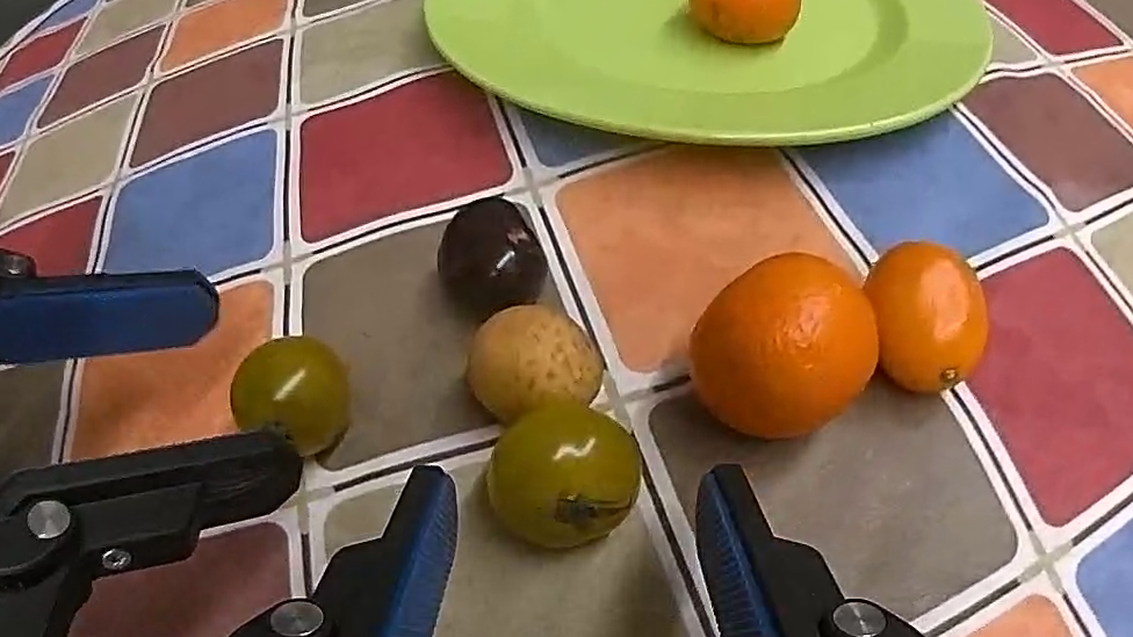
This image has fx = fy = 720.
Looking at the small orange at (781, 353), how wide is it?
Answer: 3.8cm
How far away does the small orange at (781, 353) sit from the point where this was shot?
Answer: 12.7cm
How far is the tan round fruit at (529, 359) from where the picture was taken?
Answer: 14.2cm
